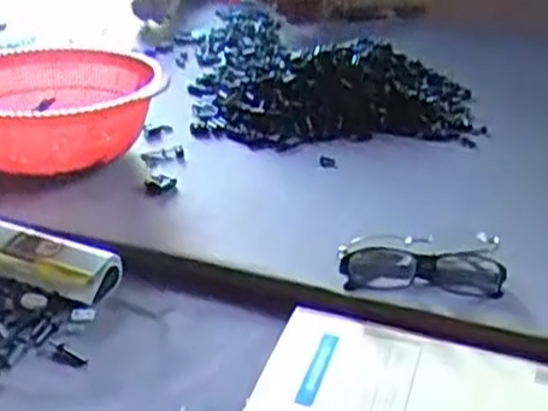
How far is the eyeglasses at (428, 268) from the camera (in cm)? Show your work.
Endpoints: (339, 264), (504, 266)
Physical size: about 13.7 cm
Size in pixels = sqrt((504 - 339)^2 + (266 - 264)^2) = 165 px
Focal length: about 820 px
Depth = focal length * physical size / size in pixels = 820 * 13.7 / 165 = 68.1 cm
